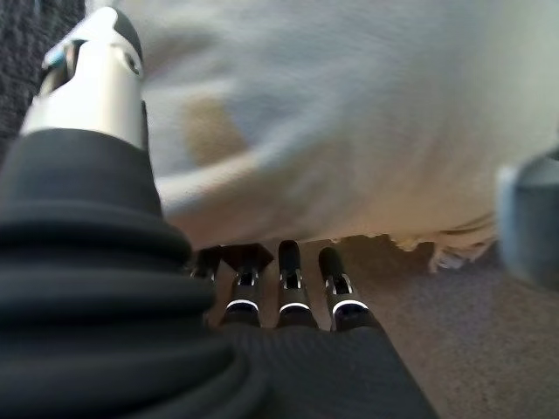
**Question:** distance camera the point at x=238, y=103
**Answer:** It's 0.106 m away.

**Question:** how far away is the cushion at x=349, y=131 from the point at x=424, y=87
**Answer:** Best guess: 0.039 m.

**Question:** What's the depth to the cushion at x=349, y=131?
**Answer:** I'd say 0.118 m.

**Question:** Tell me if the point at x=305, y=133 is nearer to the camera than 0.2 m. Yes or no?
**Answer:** Yes

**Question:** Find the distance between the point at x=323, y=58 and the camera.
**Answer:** Looks like 0.107 m.

